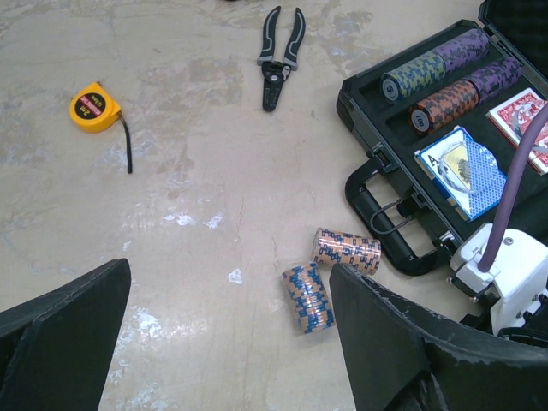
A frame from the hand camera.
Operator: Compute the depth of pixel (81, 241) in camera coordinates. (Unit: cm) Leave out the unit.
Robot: 42.3
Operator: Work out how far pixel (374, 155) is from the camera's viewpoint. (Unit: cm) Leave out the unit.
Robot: 43.2
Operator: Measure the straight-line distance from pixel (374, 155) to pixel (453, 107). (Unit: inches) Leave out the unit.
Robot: 4.0
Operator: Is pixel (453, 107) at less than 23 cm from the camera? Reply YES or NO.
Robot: NO
